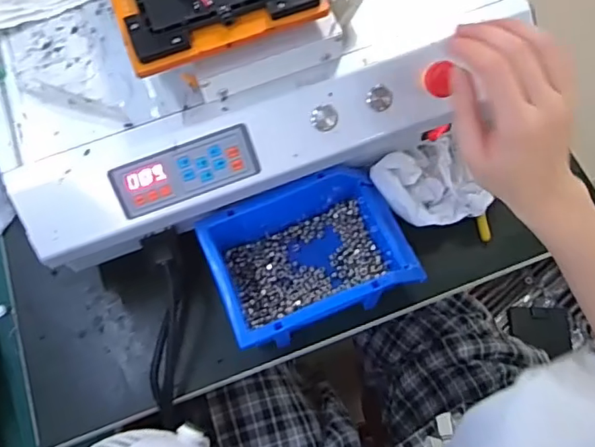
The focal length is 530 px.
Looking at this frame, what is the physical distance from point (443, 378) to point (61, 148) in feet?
1.702

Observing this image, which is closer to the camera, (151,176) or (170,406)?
(151,176)

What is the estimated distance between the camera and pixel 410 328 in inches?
28.60

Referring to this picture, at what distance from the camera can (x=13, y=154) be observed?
0.427 meters

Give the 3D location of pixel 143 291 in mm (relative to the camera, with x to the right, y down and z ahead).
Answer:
(-162, 71, 563)

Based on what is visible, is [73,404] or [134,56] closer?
[134,56]

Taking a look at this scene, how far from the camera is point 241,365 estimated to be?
1.702 feet

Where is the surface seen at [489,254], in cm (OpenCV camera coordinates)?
(19.3, 3.2, 53.7)

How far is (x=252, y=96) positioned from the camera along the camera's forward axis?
0.436 meters

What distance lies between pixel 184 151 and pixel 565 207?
297mm

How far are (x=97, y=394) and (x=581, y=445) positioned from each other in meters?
0.412

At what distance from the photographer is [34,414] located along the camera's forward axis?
0.507 metres

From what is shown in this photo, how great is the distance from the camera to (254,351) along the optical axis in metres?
0.521

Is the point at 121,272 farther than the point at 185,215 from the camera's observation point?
Yes

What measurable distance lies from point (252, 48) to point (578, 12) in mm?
1878

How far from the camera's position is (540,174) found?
0.381 meters

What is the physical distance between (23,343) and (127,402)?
122 mm

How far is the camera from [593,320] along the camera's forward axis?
42.5 cm

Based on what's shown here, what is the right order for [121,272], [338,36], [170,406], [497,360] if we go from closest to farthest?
[338,36] → [170,406] → [121,272] → [497,360]

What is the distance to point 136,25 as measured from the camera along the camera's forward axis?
0.391 meters

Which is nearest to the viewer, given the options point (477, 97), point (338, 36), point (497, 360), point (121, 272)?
point (477, 97)

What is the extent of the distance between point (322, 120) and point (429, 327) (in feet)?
1.249

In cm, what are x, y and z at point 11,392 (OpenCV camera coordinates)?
(-28.0, 16.5, 52.1)
